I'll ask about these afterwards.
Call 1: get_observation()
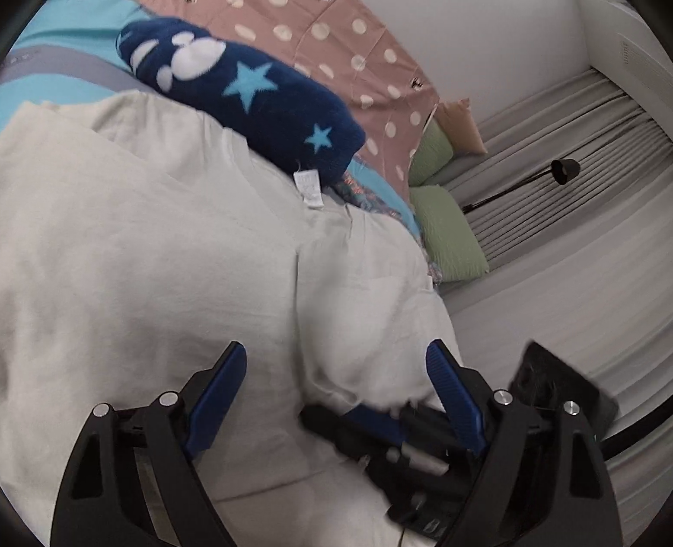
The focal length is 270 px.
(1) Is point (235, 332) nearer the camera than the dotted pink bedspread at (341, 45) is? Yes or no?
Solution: Yes.
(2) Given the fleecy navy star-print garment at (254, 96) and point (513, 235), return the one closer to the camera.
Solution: Pretty sure it's the fleecy navy star-print garment at (254, 96).
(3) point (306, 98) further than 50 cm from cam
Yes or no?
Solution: No.
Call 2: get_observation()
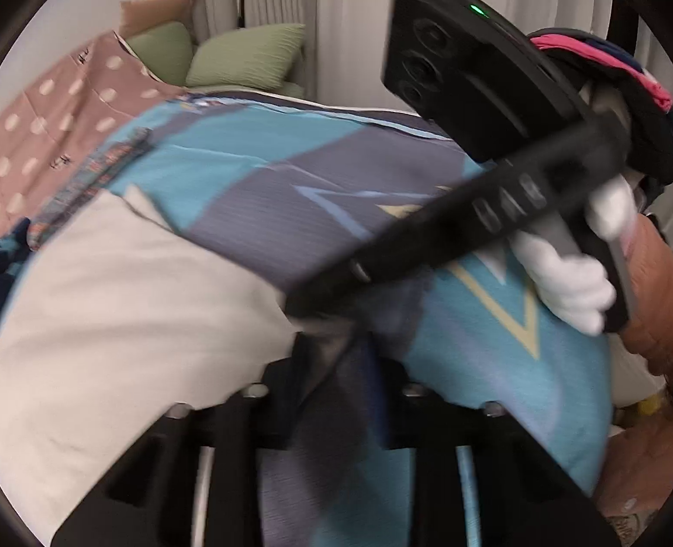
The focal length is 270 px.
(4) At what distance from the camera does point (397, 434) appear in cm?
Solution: 6.4 cm.
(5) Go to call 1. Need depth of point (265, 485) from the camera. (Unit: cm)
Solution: Estimated at 8.9 cm.
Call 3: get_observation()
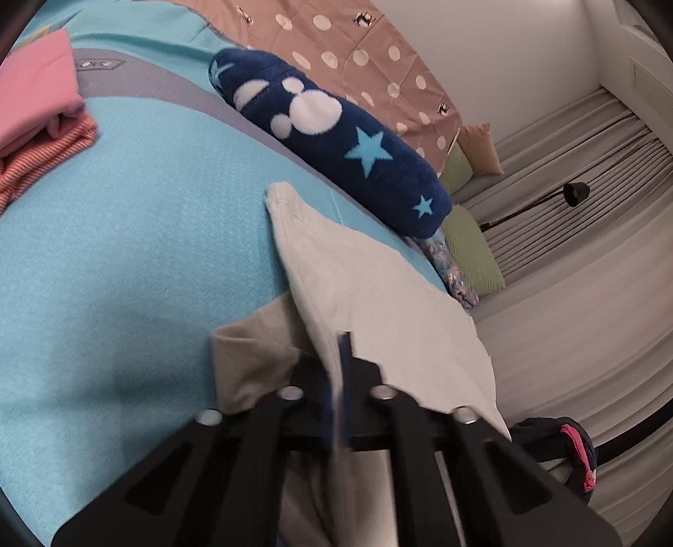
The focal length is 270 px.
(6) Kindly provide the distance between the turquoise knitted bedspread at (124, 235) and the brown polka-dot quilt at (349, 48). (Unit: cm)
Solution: roughly 98.6 cm
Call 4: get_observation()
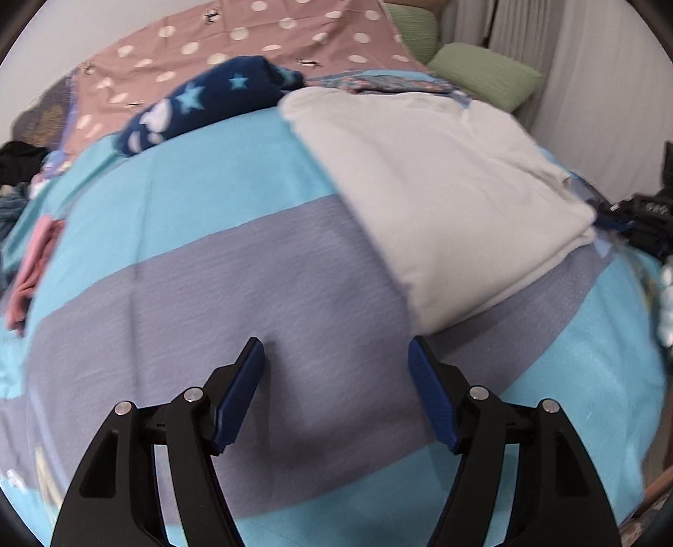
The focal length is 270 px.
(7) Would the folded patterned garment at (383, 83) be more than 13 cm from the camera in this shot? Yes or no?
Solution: Yes.
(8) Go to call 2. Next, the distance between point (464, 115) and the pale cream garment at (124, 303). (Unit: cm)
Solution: Straight line: 19.7 cm.
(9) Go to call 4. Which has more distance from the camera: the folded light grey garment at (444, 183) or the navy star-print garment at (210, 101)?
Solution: It would be the navy star-print garment.
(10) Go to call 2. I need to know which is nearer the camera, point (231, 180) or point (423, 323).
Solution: Point (423, 323).
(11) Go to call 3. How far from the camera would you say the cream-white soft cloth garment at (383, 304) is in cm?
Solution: The camera is 18.1 cm from the cream-white soft cloth garment at (383, 304).
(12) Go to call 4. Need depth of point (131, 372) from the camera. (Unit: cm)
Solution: Point (131, 372) sits about 10.0 cm away.
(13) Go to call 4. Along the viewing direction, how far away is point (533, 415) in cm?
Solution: I'd estimate 6.1 cm.
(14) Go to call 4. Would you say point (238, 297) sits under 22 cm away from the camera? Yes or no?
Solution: Yes.
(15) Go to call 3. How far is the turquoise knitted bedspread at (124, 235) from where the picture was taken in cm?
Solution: 8.0 cm from the camera.
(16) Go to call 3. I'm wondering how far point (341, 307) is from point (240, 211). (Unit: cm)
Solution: Somewhere around 7.4 cm.
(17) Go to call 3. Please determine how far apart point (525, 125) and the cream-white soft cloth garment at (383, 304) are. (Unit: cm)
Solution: Around 198.4 cm, point to point.
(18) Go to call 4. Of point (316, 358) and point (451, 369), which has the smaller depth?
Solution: Point (451, 369), I think.
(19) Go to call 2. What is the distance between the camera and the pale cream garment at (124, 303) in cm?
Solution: I'd estimate 11.4 cm.
